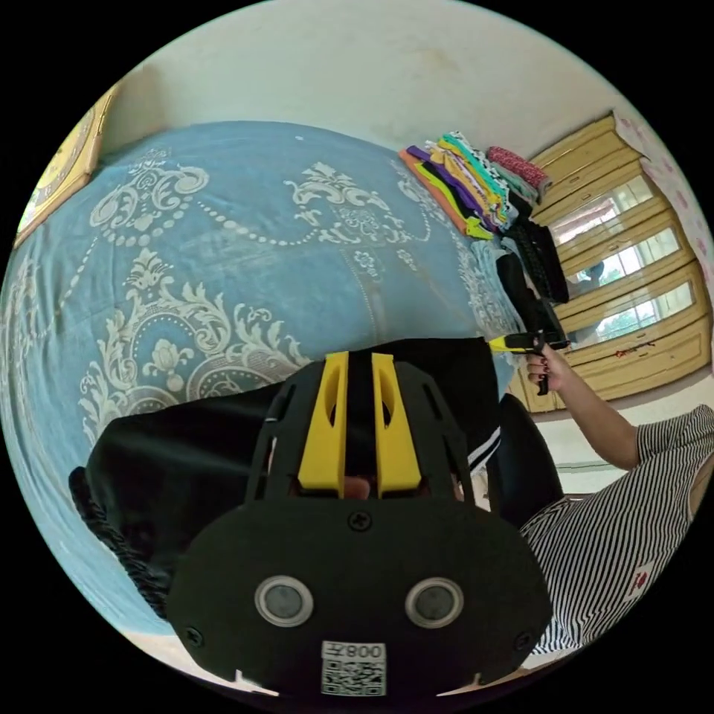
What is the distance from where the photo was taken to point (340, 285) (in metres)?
0.370

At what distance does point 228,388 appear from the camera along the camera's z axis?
24.6 cm

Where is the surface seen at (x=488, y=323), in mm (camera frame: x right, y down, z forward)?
(442, -138, 630)

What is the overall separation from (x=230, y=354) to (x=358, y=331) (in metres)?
0.212

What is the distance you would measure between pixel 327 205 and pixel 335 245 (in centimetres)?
13.5

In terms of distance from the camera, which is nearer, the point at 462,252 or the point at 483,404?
the point at 483,404

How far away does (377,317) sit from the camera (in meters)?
0.393

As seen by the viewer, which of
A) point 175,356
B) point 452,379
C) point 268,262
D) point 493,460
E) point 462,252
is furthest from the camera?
point 462,252

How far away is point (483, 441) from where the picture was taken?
17.06 inches

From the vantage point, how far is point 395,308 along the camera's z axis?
42.2cm

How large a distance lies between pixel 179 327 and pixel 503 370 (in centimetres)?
82.2

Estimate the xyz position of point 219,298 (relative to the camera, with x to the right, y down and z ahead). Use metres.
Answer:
(-0.208, -0.096, 0.260)

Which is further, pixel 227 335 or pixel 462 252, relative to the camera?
pixel 462 252

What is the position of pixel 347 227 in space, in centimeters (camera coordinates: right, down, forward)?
(-2.6, -31.2, 42.0)

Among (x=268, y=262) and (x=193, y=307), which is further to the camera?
(x=268, y=262)

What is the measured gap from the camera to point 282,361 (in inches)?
11.43

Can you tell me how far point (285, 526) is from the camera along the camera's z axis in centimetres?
4.5

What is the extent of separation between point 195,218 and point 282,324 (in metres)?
0.281

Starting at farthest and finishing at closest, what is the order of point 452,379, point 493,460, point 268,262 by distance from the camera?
1. point 493,460
2. point 452,379
3. point 268,262

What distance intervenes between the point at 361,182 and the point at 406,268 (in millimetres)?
340

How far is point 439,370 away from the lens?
39.5 centimetres

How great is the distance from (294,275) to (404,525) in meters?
0.365

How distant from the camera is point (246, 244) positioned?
0.973ft
